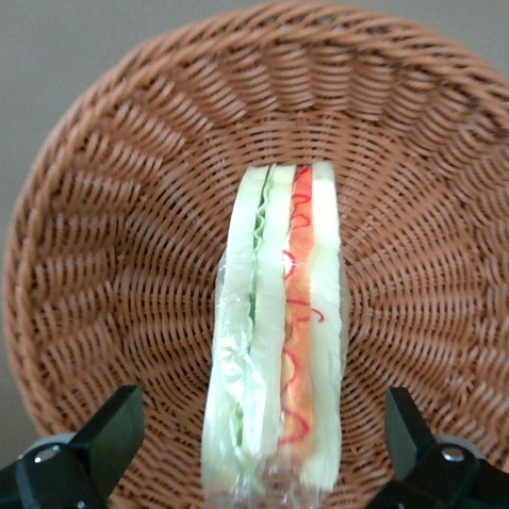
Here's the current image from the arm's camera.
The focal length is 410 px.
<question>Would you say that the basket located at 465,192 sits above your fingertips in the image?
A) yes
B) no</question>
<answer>A</answer>
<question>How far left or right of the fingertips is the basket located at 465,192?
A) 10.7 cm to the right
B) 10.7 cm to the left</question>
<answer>A</answer>
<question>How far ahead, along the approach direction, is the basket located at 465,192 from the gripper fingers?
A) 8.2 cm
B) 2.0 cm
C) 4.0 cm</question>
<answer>A</answer>
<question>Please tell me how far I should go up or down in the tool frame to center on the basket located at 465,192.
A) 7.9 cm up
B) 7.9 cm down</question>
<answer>A</answer>
